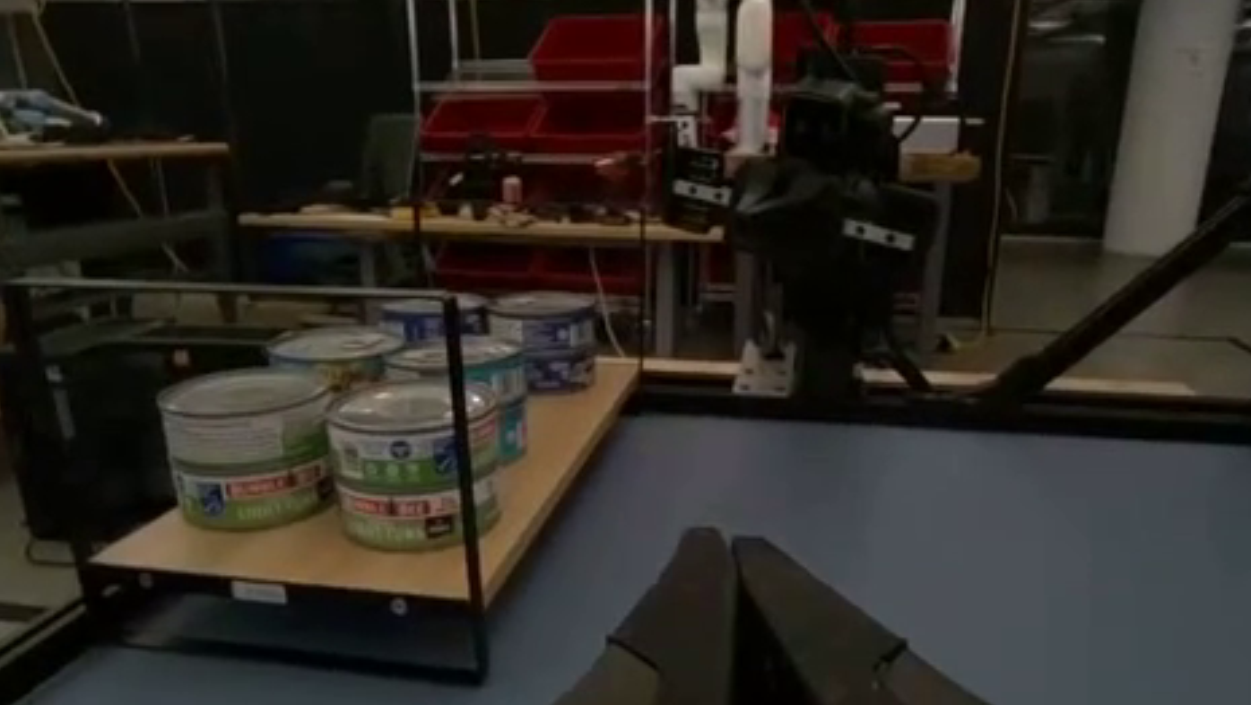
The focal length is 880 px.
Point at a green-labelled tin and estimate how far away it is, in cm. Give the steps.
Pixel: (343, 353)
Endpoints: (270, 357), (383, 357)
Apparent size = 383 - 270 = 113 px
Physical size: about 6.8 cm
Depth = focal length * physical size / apparent size = 880 * 6.8 / 113 = 53.0 cm
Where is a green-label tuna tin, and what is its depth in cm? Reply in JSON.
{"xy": [240, 418], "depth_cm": 42.2}
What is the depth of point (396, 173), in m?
3.555
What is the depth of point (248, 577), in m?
0.395
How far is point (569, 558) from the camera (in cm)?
50.8
